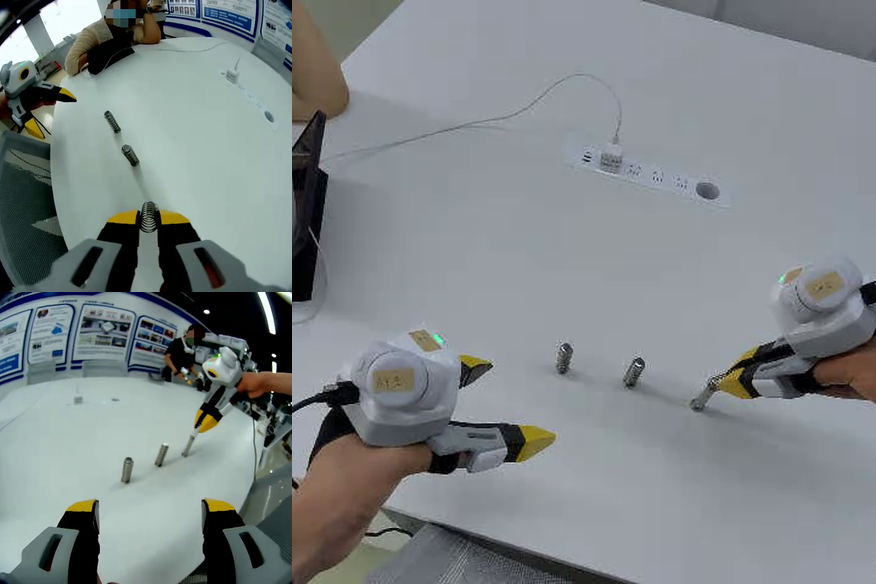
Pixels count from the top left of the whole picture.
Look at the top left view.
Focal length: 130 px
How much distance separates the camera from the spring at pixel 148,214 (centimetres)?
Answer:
10.5 centimetres or so.
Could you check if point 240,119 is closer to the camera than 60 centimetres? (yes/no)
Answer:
Yes.
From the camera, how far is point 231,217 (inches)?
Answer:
6.1 inches or so.
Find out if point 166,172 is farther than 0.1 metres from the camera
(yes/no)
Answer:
Yes.
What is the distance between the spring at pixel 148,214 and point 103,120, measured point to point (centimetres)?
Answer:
Close to 25.1 centimetres.
